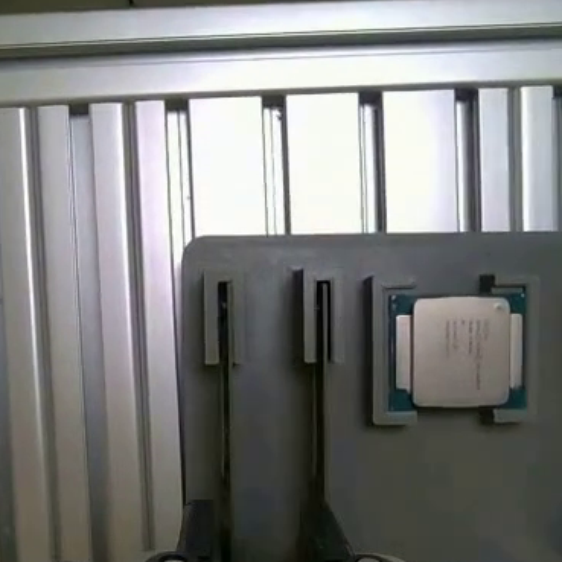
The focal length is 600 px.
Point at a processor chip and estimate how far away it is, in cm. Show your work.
Location: (459, 348)
Edges: (459, 297), (459, 407)
Apparent size = 407 − 297 = 110 px
Physical size ≈ 4.2 cm
Depth = focal length × physical size / apparent size = 600 × 4.2 / 110 = 22.9 cm
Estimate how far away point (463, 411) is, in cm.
24.2
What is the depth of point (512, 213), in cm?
24.9
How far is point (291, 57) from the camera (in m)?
0.247
